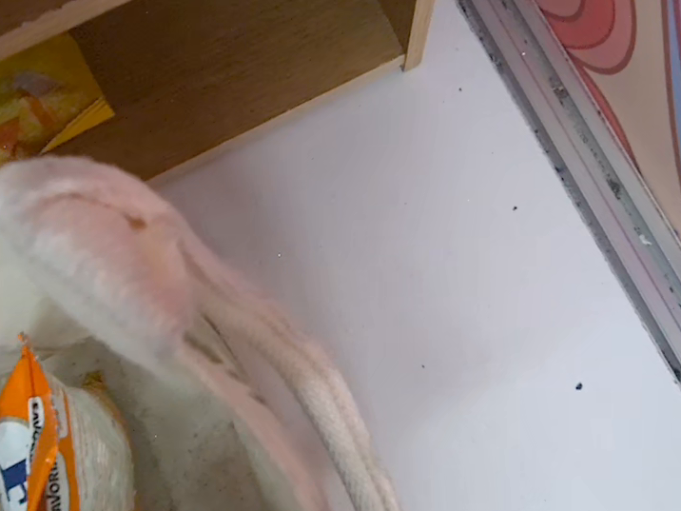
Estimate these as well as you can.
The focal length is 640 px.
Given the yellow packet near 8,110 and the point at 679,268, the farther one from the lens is the point at 679,268.
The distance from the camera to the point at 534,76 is thirty-nine centimetres.
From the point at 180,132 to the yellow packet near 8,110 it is nine centimetres.
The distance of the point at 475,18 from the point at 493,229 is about thirteen centimetres.
